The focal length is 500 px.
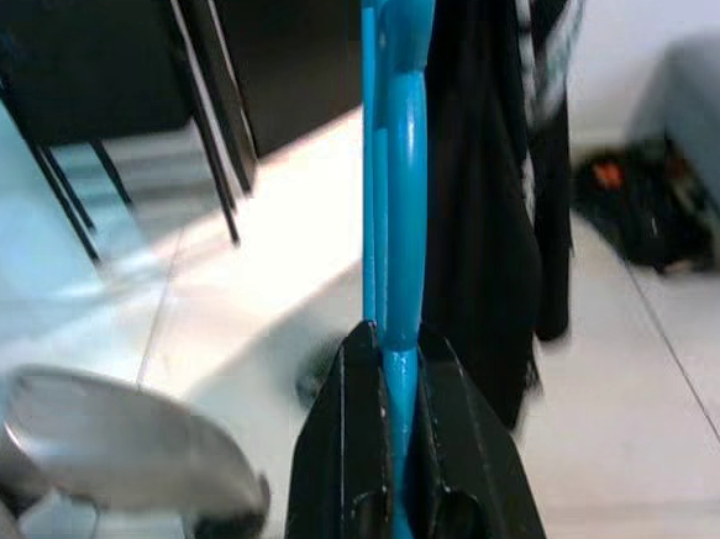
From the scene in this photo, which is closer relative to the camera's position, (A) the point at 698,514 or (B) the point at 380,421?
(B) the point at 380,421

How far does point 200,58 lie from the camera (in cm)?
112.6

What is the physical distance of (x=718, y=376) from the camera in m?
0.93

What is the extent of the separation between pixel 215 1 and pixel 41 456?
113.9 centimetres

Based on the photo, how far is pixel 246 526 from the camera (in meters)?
0.53

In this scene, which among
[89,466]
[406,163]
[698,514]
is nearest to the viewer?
[406,163]

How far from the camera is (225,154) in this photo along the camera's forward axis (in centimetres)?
129.1

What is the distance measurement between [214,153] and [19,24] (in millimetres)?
419

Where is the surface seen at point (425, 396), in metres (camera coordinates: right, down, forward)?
(0.010, 0.019, 0.076)

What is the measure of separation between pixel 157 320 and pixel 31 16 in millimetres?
648

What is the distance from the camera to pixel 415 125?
0.07m

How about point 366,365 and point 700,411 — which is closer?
point 366,365

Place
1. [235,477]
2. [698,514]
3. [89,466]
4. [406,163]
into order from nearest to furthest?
[406,163], [89,466], [235,477], [698,514]

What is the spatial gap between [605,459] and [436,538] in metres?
0.95

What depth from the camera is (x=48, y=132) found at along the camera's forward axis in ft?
3.38

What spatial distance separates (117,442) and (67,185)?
1002mm

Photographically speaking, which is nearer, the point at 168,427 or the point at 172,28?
the point at 168,427

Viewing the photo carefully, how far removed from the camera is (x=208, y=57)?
114.0cm

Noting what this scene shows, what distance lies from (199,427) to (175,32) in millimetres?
871

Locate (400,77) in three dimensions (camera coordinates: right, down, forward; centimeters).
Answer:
(0.6, -2.7, 6.9)

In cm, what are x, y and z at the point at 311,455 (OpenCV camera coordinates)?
(-0.7, 2.6, 7.0)

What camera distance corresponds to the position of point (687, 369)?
949 mm

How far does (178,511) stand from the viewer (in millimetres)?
439
